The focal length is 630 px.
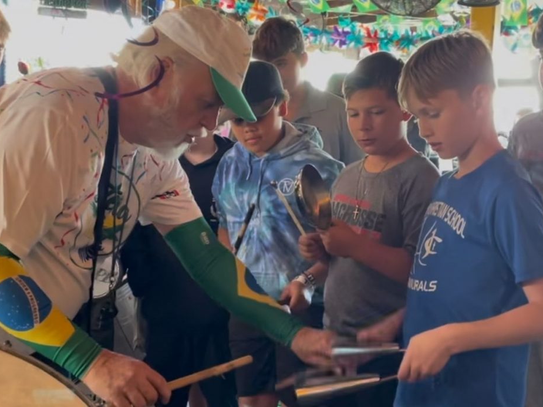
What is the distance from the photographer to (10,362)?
3.30ft

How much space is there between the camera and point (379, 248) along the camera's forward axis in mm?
1367

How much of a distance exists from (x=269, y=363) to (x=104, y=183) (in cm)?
81

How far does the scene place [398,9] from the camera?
2.77 metres

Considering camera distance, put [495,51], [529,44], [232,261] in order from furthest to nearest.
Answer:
[529,44] → [495,51] → [232,261]

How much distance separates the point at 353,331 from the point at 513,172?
0.57 meters

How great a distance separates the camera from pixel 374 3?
9.40 feet

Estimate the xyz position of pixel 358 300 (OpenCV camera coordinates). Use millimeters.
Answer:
(204, 229, 1480)

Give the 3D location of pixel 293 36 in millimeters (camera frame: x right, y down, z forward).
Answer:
(81, -607, 2279)

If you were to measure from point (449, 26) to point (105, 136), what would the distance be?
23.9 feet

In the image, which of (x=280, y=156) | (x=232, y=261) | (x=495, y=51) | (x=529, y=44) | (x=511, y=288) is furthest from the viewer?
(x=529, y=44)

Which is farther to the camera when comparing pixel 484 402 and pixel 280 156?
pixel 280 156

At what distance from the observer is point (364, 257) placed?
136cm

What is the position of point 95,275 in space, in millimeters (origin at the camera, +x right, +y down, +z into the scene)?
(-376, 155, 1346)

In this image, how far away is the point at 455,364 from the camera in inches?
44.2

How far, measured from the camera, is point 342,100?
240 centimetres

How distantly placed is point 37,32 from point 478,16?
2.40 metres

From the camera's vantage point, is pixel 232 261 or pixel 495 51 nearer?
pixel 232 261

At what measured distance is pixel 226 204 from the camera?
1915 mm

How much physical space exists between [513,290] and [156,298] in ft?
3.87

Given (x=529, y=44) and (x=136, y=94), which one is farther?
(x=529, y=44)

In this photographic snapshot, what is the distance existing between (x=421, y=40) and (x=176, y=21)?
728 centimetres

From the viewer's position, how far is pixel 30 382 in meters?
1.00
